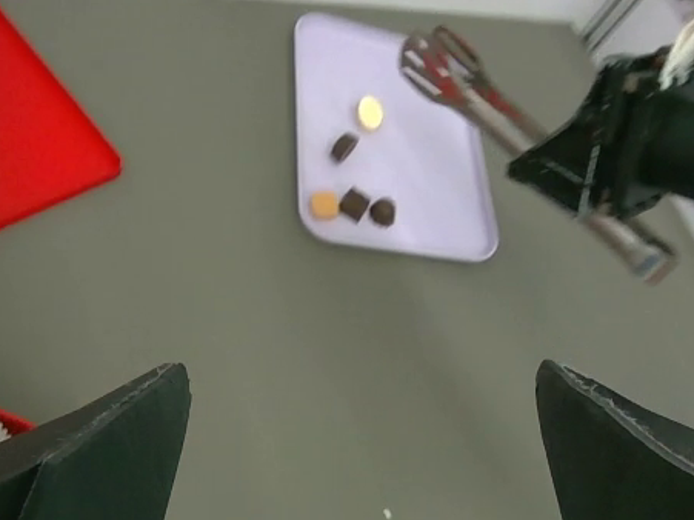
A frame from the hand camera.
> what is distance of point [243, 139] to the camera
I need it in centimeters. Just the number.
61
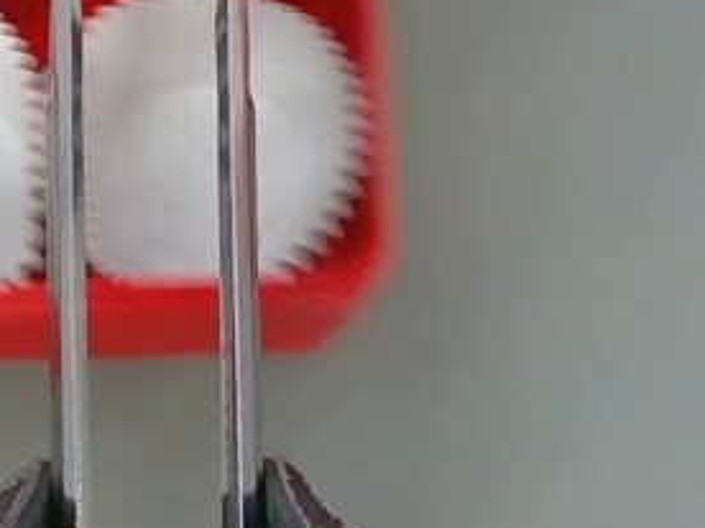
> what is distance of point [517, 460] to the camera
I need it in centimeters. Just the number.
25
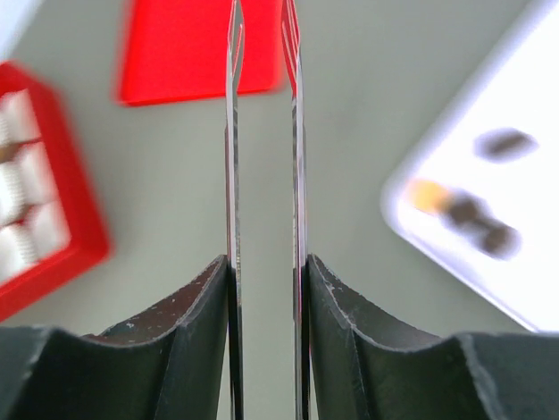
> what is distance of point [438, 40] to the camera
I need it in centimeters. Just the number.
35
